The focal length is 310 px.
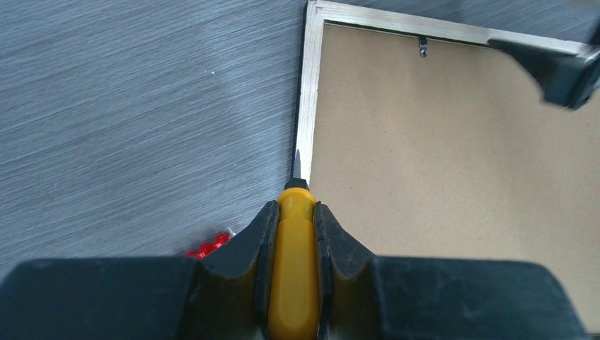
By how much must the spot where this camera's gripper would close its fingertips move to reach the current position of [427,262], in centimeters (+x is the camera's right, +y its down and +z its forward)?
(1.7, -0.8, -11.6)

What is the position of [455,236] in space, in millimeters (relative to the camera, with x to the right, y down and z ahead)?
(162, 67, 316)

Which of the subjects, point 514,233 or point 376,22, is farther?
point 514,233

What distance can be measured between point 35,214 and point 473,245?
0.418 metres

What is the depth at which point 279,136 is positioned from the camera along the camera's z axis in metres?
0.284

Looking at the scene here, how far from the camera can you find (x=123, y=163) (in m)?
0.265

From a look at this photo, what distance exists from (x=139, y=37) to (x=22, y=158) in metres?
0.140

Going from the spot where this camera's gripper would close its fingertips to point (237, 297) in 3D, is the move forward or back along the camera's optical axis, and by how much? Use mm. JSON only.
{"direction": "back", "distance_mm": 114}

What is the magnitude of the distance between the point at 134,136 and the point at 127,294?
0.267 metres

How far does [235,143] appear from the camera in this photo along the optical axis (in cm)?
27.9

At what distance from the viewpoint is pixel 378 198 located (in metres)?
0.299

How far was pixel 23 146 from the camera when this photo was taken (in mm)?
251

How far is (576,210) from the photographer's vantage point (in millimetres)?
336

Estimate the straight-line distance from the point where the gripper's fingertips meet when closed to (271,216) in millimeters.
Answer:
37

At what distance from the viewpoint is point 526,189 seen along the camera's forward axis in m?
0.322

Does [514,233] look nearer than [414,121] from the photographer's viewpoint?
No

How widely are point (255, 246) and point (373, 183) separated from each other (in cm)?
22.4

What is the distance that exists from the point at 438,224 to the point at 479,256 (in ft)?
0.207

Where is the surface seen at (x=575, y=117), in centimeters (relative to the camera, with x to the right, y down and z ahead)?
(29.2, -5.7, 32.0)

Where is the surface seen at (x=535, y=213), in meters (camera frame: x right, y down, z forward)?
(0.256, 0.045, 0.328)

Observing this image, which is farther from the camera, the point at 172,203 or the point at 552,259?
the point at 552,259

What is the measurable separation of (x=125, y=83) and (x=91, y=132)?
0.051 meters

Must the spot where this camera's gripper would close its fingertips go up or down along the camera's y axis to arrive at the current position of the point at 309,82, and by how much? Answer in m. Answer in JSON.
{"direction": "up", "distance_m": 0.097}

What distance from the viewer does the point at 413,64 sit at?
0.936 feet

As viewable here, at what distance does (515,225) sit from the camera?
32.6 cm
